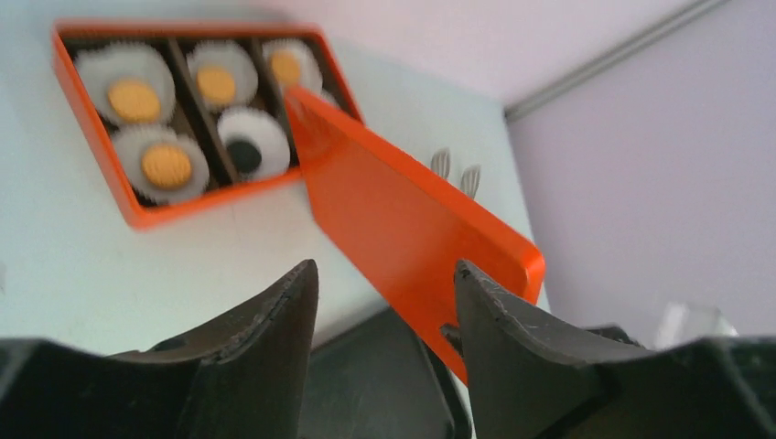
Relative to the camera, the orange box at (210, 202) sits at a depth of 41 cm.
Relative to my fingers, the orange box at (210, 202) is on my left.
